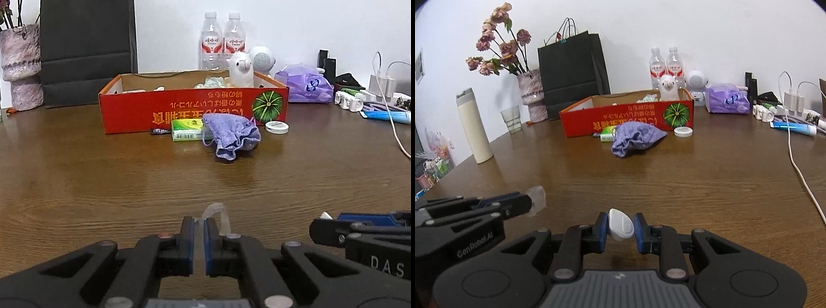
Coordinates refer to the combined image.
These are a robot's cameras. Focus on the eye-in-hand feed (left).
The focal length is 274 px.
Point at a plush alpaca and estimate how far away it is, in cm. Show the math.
Position in the image: (241, 70)
Opposite edges: (228, 70), (253, 69)
Size in the image = sqrt((253 - 228)**2 + (70 - 69)**2) = 25 px
True size ~ 5.0 cm
Distance from the camera = focal length * true size / size in the image = 274 * 5.0 / 25 = 54.8 cm
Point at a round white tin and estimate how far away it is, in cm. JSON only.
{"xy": [276, 127], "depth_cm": 45.4}
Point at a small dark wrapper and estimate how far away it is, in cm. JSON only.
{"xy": [159, 131], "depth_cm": 43.8}
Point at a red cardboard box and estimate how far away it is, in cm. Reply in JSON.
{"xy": [194, 111], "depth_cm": 44.6}
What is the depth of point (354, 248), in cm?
11.4
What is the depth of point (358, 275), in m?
0.065
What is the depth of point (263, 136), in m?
0.429
